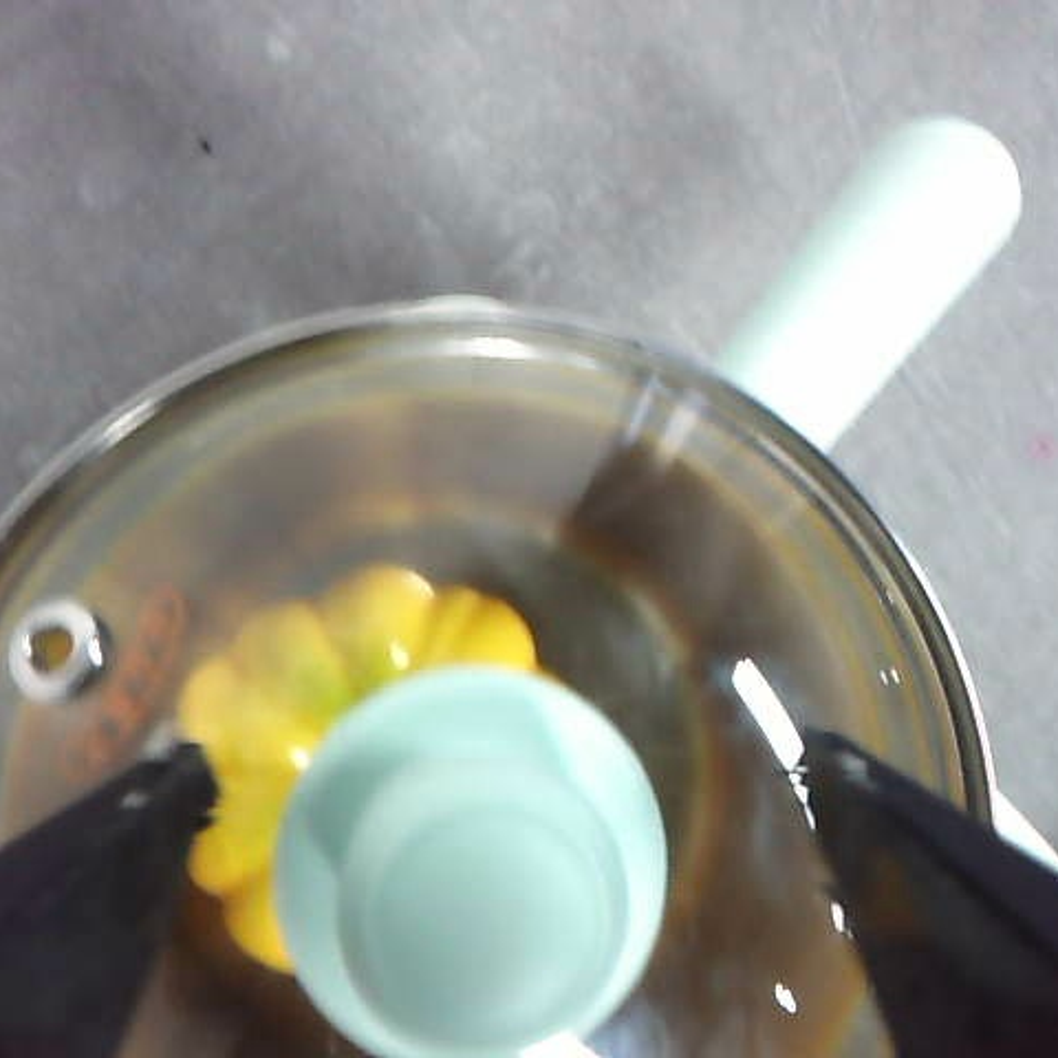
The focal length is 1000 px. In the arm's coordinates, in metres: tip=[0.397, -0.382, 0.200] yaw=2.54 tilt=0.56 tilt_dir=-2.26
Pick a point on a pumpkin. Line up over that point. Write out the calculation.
Pumpkin: at (316, 706)
Going straight down, the gripper lands at: (513, 770)
Error right in the image ~ -0.028 m
Error up in the image ~ 0.009 m
Image right, in the arm's axes = (cos(yaw), sin(yaw)) = (cos(2.54), sin(2.54)) = (-0.824, 0.566)
Image up, in the arm's axes = (-sin(yaw), cos(yaw)) = (-0.566, -0.824)
Move = error right * image right + error up * image up = -0.028 * (-0.824, 0.566) + 0.009 * (-0.566, -0.824) = (0.018, -0.023) m
New position = tip + move = (0.397, -0.382) + (0.018, -0.023) = (0.415, -0.405) m
Length of the move = sqrt(0.018**2 + (-0.023)**2) = 0.029 m
Lined up already (within 0.02 m)? 0.029 >= 0.02, so no
